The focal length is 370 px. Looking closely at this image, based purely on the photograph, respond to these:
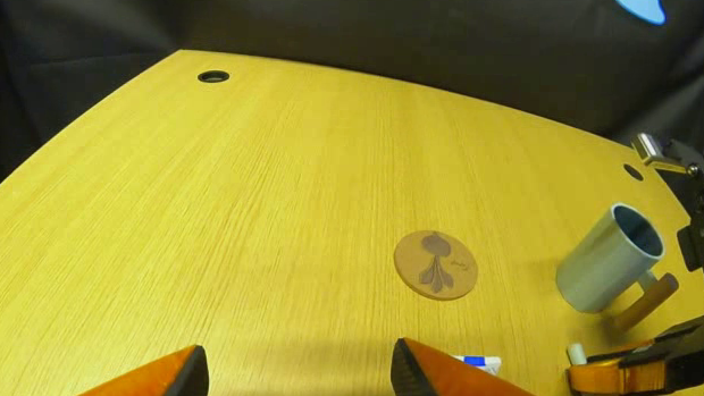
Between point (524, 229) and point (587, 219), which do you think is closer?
point (524, 229)

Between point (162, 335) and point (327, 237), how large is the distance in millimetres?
172

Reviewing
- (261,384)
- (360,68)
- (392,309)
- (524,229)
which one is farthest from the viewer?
(360,68)

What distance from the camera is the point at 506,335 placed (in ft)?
0.926

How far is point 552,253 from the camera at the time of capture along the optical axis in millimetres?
380

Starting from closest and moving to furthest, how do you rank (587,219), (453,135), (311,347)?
(311,347)
(587,219)
(453,135)

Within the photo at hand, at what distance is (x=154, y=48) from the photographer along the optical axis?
57.0 centimetres

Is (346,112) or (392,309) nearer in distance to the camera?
(392,309)

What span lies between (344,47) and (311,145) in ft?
0.999

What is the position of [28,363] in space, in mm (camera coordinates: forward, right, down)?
(152, -221, 135)

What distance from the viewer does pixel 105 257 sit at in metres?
0.246

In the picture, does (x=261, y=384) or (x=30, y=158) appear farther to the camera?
(x=30, y=158)

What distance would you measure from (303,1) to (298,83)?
17.7 cm

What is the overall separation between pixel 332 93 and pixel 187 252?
0.397m

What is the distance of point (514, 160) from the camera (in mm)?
530

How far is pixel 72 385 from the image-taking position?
15.7 cm

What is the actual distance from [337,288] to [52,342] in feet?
0.760

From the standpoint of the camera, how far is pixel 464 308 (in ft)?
0.981

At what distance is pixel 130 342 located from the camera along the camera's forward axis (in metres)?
0.201

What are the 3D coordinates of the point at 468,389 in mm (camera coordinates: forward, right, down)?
(103, 42, 73)

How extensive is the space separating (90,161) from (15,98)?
0.488m

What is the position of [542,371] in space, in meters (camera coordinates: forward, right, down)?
(0.256, 0.174, 0.170)

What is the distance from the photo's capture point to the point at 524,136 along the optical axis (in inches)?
24.24
